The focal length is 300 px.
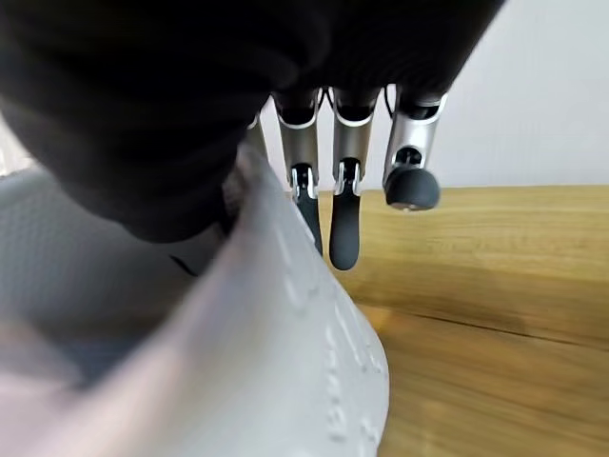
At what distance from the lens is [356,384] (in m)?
0.112

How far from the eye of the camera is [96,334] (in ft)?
0.233

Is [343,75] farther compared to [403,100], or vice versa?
[403,100]

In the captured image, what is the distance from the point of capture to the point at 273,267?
8.4 centimetres

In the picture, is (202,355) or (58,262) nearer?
(202,355)

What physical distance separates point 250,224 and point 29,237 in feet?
0.216

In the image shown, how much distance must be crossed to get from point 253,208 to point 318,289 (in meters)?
0.036

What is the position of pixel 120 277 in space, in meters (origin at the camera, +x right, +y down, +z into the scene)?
(-0.048, 0.010, 0.084)

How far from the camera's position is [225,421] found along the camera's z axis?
0.057 metres

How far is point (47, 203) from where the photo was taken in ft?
0.285

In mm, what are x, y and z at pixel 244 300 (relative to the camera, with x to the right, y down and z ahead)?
(-11, 14, 71)

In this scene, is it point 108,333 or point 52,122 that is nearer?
point 52,122

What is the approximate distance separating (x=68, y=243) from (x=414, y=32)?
0.336 ft

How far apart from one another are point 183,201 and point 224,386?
39mm

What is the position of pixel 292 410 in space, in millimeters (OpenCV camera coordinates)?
(0, 40, 71)

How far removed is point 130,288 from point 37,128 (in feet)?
0.166

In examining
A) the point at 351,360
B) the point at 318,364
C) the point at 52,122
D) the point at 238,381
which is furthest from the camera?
the point at 351,360

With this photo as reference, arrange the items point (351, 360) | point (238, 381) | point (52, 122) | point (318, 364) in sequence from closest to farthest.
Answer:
point (52, 122) → point (238, 381) → point (318, 364) → point (351, 360)

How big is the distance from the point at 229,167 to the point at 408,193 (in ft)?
0.200

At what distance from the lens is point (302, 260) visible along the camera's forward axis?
0.092 meters

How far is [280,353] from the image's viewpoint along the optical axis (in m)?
0.073

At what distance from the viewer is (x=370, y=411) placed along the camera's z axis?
0.118 metres

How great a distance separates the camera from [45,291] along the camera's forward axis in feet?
0.280
